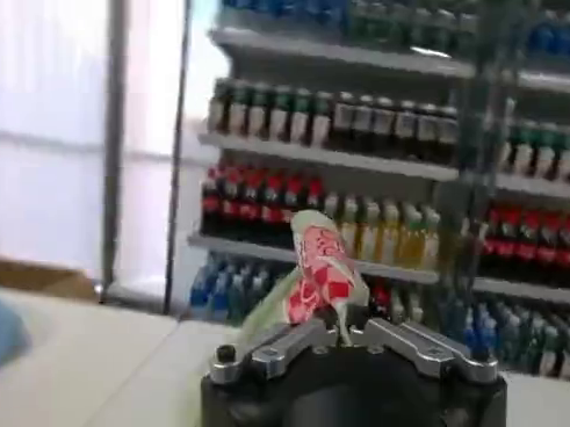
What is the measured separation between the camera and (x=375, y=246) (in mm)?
1309

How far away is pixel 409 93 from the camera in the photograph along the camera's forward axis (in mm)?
1464

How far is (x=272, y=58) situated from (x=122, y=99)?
93.1cm

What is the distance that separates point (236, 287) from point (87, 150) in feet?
4.07

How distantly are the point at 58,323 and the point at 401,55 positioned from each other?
117.5cm

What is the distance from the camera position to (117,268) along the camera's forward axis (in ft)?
7.00

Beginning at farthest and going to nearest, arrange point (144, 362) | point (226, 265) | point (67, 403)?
point (226, 265), point (144, 362), point (67, 403)

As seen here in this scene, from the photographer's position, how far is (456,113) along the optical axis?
1.25 metres

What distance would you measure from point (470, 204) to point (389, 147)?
0.33m

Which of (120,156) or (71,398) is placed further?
(120,156)

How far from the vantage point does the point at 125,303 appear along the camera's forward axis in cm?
208.5

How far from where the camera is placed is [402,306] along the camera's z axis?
52.37 inches

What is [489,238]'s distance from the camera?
126.0 cm

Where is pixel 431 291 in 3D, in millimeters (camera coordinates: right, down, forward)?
(532, 285, 1345)

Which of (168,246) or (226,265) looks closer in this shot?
(168,246)

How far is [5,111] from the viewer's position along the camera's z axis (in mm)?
2093

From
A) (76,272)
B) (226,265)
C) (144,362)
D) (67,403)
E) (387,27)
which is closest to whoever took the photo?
(67,403)

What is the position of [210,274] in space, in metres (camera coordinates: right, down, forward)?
(-0.271, 0.226, 1.446)

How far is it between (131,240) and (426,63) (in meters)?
1.68

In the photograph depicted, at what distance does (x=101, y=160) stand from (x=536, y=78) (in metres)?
1.97

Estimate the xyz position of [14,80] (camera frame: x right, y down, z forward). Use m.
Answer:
(-1.358, -0.670, 2.057)

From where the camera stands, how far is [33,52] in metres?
2.02

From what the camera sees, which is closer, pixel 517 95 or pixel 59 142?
pixel 517 95
